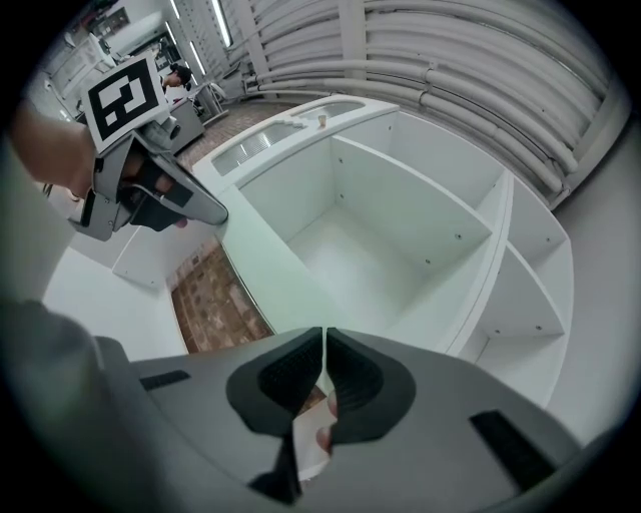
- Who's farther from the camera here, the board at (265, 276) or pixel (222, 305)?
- Of the board at (265, 276) and pixel (222, 305), the one sitting further away is pixel (222, 305).
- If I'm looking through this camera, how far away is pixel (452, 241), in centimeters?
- Looking through the camera, pixel (452, 241) is about 24.6 centimeters away.
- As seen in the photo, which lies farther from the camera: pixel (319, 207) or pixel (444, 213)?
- Ranking pixel (319, 207) and pixel (444, 213) by depth, the farther comes out as pixel (319, 207).
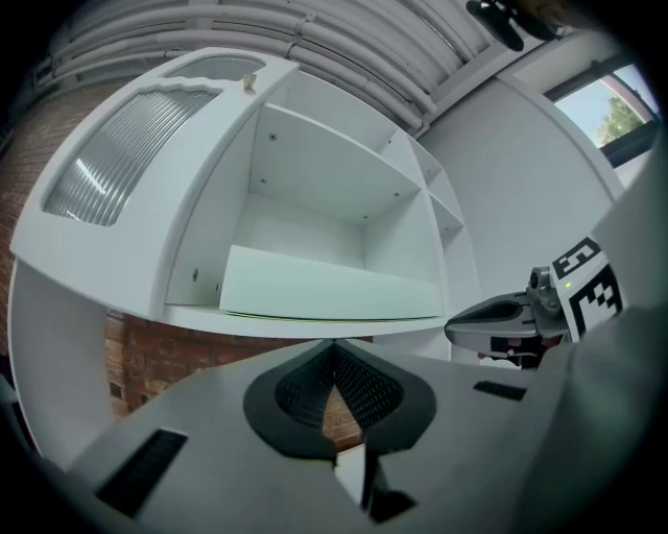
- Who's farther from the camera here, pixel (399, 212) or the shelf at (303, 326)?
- Of pixel (399, 212) and the shelf at (303, 326), the one sitting further away is pixel (399, 212).
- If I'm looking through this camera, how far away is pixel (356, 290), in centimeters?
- Looking through the camera, pixel (356, 290) is about 17.1 centimeters away.
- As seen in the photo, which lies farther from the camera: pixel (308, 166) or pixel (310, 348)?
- Ranking pixel (308, 166) and pixel (310, 348) by depth, the farther comes out as pixel (308, 166).
